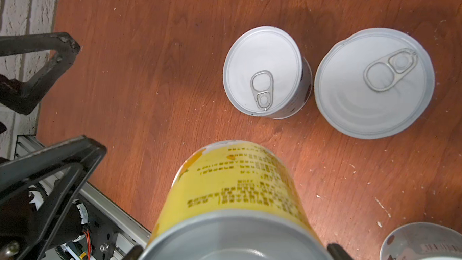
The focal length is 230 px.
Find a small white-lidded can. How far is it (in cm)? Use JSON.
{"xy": [267, 71], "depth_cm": 20.2}
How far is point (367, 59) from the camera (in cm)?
16.7
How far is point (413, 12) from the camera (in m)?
0.203
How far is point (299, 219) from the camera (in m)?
0.074
